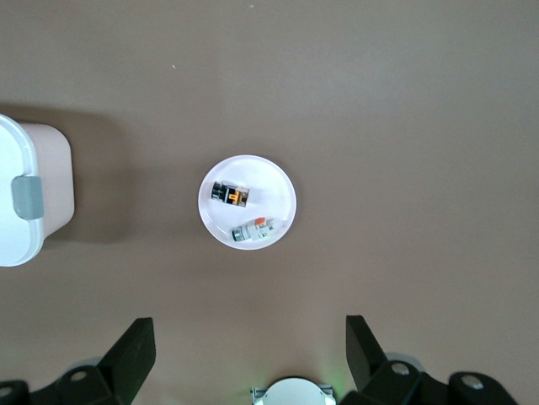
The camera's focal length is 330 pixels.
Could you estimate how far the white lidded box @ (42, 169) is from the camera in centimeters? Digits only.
49.8
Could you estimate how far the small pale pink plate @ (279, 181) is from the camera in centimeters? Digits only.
61.4
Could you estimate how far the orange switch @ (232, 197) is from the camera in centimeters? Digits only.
59.2
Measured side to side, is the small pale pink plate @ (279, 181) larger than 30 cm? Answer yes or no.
No.
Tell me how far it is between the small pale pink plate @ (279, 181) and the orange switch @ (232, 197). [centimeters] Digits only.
9.3
